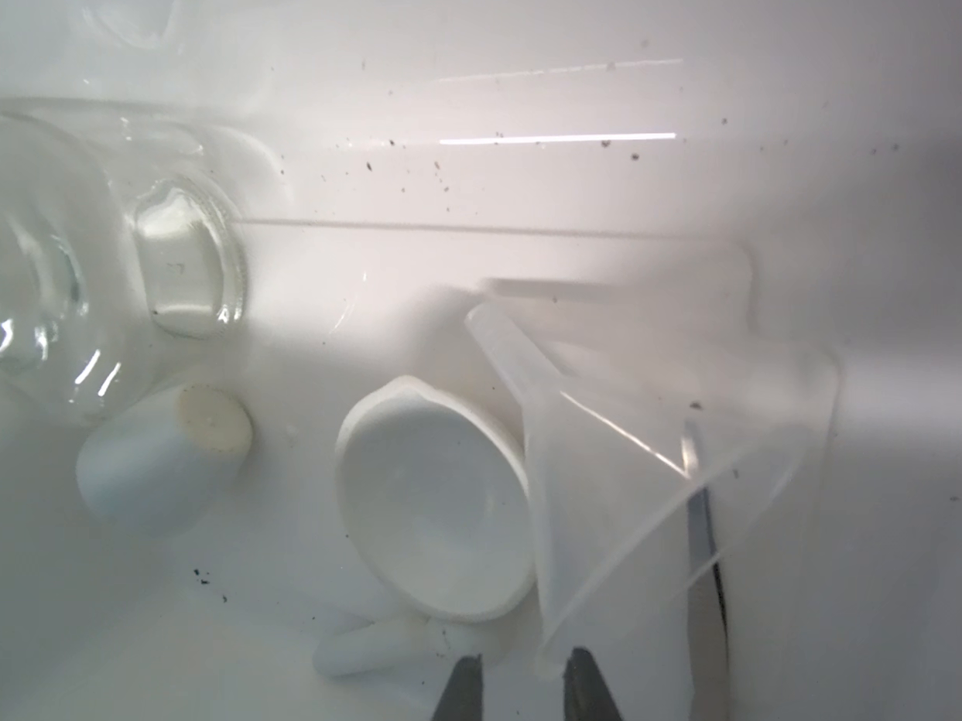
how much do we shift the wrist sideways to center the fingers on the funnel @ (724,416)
5.2 cm to the right
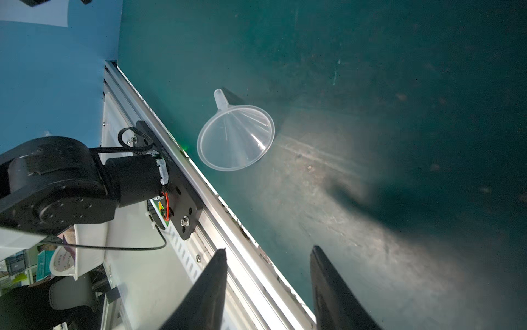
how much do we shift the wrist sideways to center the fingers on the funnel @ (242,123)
1.8 cm to the left
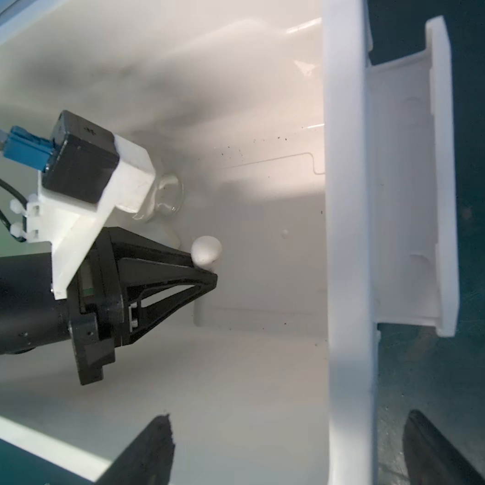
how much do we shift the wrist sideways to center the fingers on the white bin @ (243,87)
2.5 cm to the left
